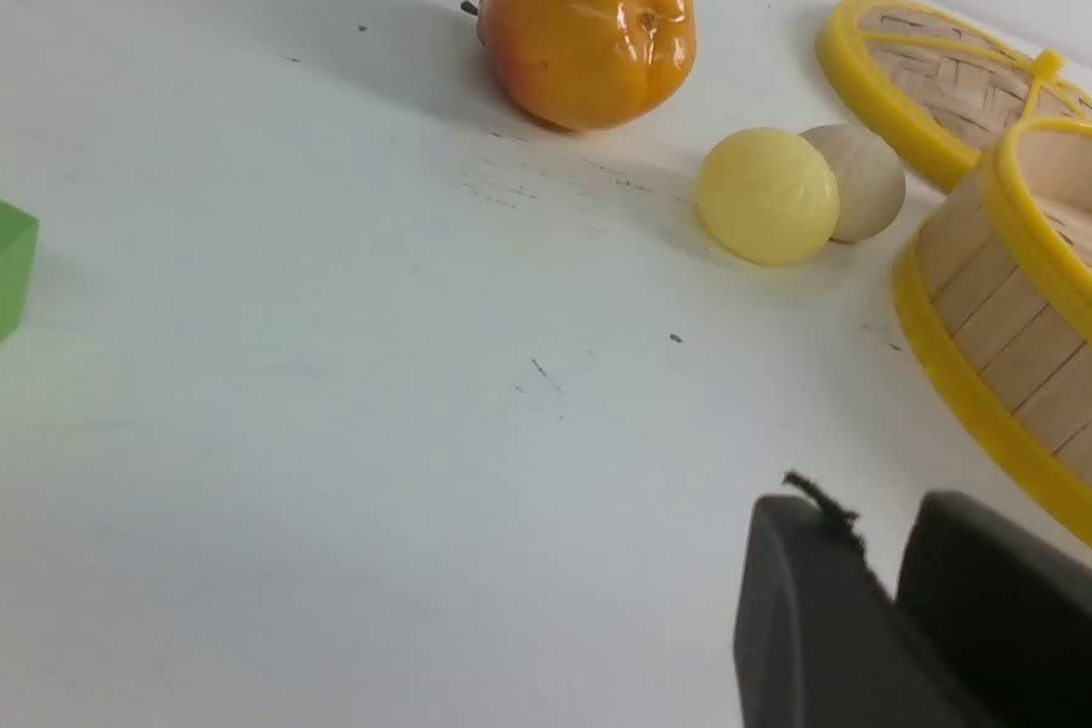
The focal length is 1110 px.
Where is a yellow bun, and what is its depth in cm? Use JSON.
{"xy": [766, 177], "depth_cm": 39.8}
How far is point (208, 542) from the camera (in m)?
0.238
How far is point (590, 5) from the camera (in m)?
0.387
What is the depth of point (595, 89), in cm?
40.0
